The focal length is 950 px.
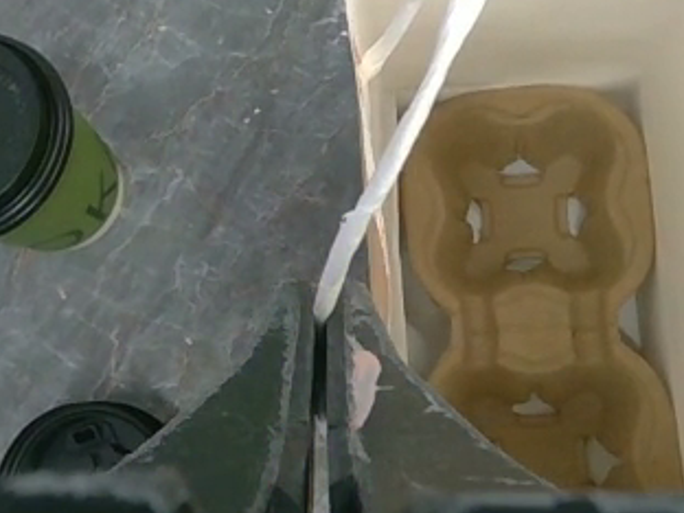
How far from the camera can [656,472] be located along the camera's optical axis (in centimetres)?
39.4

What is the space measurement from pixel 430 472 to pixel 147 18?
46.6 cm

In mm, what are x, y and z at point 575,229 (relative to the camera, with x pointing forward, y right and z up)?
(447, 110, 14)

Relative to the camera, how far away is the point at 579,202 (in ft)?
1.456

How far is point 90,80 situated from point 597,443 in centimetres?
31.4

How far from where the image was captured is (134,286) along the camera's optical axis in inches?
18.93

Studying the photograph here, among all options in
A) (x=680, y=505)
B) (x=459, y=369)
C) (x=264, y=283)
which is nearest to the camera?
(x=680, y=505)

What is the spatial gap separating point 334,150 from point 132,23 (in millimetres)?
135

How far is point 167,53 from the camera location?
0.501 m

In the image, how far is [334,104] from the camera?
483 mm

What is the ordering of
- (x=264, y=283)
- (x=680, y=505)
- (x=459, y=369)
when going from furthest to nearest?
(x=264, y=283)
(x=459, y=369)
(x=680, y=505)

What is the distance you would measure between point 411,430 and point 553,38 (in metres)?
0.295

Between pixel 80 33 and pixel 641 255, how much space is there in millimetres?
315

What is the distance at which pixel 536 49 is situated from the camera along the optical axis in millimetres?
367

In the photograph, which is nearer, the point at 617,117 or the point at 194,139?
the point at 617,117

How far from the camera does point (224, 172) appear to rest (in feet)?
1.591

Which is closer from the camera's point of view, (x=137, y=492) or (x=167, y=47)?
(x=137, y=492)

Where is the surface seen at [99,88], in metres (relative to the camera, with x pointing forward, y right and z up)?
(0.502, -0.130, 0.090)

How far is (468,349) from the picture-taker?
0.409 metres

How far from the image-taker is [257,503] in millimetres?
69

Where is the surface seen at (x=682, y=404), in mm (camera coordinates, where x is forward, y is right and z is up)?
(382, 135, -58)

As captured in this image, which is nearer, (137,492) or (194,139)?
(137,492)
